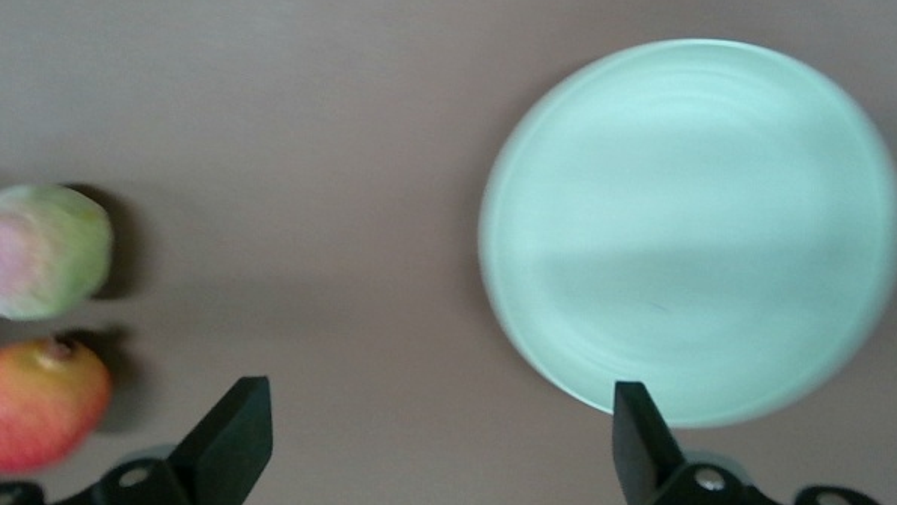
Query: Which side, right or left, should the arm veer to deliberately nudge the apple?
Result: left
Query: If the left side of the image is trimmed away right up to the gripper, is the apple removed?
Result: yes
